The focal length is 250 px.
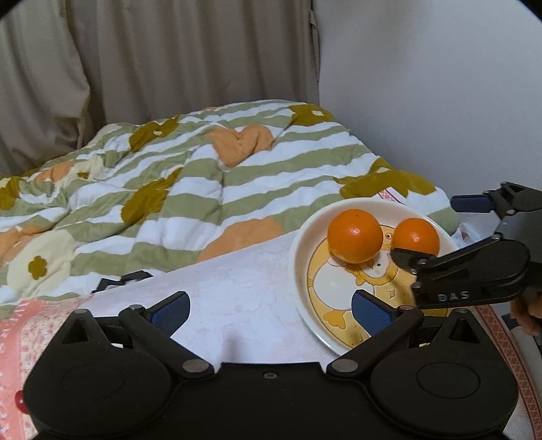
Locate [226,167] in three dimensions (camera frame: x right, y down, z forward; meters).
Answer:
(-0.127, -0.201, 0.705)

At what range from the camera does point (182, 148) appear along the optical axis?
30.77 inches

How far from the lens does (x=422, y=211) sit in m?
0.448

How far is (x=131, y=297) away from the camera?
0.250 meters

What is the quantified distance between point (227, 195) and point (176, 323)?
54.9 centimetres

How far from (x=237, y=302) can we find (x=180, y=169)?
0.568 meters

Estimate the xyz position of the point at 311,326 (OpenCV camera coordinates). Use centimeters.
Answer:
(3.2, 7.1, 19.0)

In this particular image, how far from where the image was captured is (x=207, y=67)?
3.241 feet

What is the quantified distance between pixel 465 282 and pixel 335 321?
0.413 ft

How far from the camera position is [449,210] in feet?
1.480

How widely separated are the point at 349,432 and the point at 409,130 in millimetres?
917

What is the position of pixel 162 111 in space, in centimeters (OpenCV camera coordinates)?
(-55.4, -63.8, 109.5)

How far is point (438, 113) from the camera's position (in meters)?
0.573

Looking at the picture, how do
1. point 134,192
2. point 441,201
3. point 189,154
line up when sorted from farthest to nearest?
point 189,154 > point 134,192 > point 441,201

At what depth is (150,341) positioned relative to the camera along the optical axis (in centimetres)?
7.2

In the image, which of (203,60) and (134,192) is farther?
(203,60)

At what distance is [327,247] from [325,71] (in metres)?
1.105

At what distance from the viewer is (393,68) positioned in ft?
2.129

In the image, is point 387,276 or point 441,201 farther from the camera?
point 441,201

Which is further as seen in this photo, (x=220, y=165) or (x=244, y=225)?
(x=220, y=165)

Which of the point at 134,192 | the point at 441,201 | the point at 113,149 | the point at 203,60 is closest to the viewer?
the point at 441,201

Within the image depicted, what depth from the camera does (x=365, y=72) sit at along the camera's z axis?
783 millimetres

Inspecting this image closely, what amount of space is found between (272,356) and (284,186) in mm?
494
